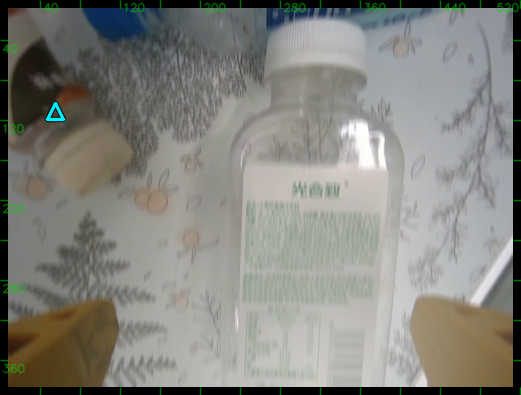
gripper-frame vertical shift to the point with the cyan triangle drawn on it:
up by 5.2 cm
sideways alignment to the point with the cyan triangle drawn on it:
left by 7.8 cm
